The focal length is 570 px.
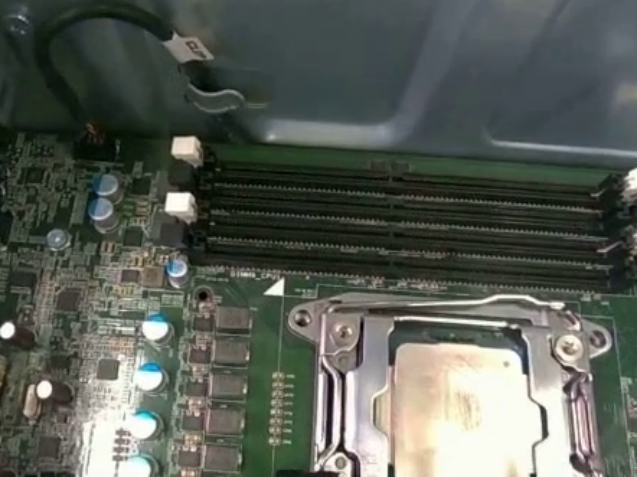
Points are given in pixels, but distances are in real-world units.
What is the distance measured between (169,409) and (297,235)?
0.224ft

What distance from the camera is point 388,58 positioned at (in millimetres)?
170

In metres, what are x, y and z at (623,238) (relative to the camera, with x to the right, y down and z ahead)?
(0.096, 0.000, 0.190)

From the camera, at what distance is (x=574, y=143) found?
20.4cm

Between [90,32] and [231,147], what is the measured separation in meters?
0.060

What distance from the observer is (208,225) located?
18.1cm

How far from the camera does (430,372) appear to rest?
0.560 ft

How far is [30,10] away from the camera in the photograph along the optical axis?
14.8cm

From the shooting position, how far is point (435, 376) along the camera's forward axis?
17.0cm

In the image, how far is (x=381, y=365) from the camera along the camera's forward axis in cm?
17.1

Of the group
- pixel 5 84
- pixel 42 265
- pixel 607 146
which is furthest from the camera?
pixel 607 146

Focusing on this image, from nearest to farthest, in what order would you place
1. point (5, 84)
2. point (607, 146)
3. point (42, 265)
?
point (5, 84) < point (42, 265) < point (607, 146)

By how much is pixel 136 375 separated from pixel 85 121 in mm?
87

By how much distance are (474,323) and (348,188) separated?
0.060 m

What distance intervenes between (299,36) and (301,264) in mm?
69

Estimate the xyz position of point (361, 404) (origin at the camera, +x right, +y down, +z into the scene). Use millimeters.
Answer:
(12, 49, 167)

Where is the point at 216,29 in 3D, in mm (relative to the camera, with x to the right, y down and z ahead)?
(-28, -58, 161)

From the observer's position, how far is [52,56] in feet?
0.533

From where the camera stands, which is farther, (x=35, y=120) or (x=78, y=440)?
(x=35, y=120)

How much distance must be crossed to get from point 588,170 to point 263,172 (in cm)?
11.3

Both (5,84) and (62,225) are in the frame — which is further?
(62,225)

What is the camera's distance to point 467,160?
0.207m

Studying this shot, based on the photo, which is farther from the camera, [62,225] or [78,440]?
[62,225]
